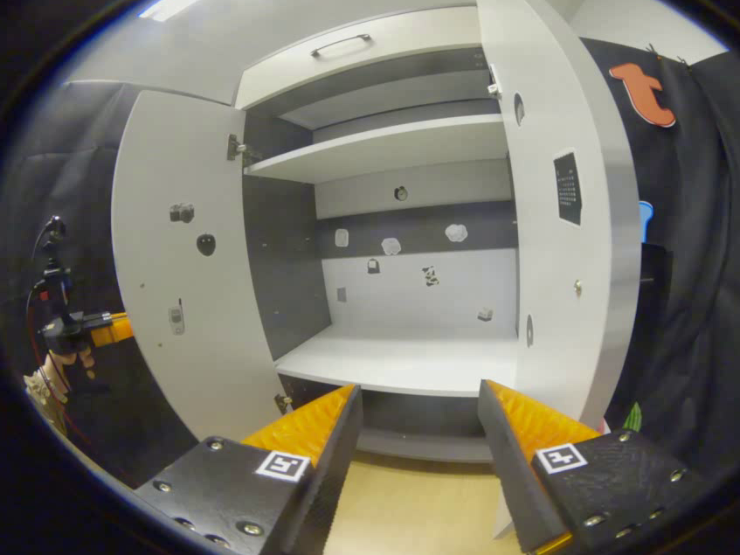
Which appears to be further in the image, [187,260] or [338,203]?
[338,203]

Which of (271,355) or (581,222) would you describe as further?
(271,355)

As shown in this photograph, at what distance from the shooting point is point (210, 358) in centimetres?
36.2

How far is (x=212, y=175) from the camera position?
1.183ft

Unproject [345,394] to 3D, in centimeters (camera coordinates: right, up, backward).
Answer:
(-1.5, -7.1, -14.0)

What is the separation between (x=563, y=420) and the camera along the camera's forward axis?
8.1 cm

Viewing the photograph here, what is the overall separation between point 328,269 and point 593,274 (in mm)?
630

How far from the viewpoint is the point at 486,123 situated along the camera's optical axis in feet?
0.94

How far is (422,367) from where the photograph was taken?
0.45 m

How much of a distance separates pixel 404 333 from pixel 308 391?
26.4 centimetres

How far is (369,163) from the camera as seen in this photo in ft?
1.60

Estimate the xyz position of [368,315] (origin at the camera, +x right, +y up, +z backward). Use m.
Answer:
(-0.005, -0.103, -0.672)

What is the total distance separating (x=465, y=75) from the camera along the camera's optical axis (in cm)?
32.7

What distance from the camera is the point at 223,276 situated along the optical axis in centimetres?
40.0

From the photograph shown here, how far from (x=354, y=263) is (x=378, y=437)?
0.46m

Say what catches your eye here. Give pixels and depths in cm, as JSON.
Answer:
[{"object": "cabinet", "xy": [396, 150], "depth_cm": 40.9}]

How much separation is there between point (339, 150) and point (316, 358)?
0.42 m

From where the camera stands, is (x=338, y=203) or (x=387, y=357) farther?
(x=338, y=203)
